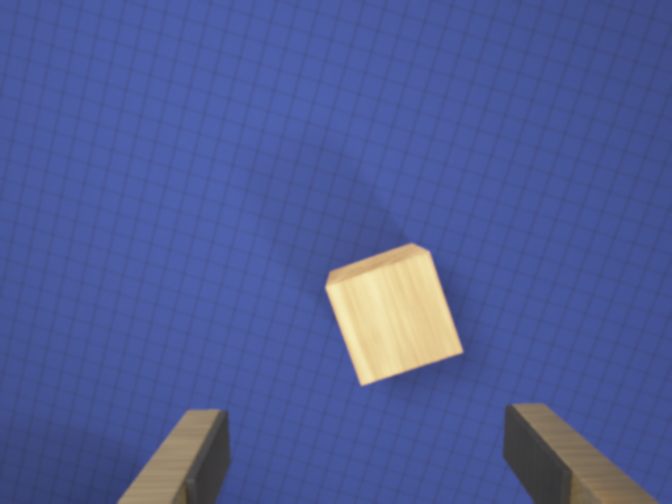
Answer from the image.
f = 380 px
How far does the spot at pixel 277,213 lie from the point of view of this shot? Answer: roughly 10.5 inches
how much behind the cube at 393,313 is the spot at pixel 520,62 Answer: roughly 1.6 inches
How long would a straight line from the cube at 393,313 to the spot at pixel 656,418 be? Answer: roughly 8.8 inches
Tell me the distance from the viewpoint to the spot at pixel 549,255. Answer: roughly 10.4 inches
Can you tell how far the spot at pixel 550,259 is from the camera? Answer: roughly 10.5 inches
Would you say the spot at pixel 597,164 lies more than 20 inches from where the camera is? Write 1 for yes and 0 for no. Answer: 0
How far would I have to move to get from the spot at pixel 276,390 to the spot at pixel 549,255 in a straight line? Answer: roughly 8.5 inches
